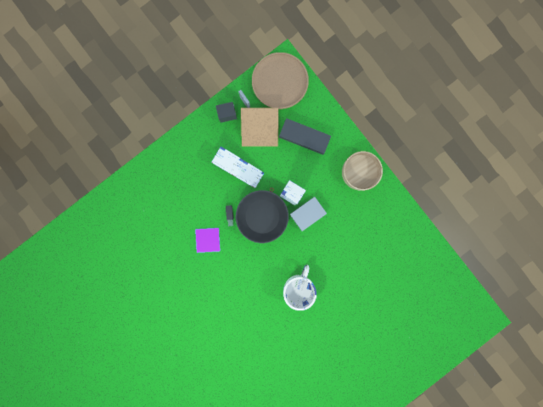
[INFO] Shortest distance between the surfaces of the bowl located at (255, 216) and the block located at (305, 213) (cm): 0.7 cm
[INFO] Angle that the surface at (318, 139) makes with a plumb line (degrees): 90°
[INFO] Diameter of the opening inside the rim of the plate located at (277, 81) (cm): 13.0 cm
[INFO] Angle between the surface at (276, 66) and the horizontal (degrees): 0°
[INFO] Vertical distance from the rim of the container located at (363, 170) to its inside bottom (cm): 3.4 cm
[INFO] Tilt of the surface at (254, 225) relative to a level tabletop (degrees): 1°
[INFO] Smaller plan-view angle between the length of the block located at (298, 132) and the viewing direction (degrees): 69°
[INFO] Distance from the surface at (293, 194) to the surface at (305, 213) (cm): 11.7 cm
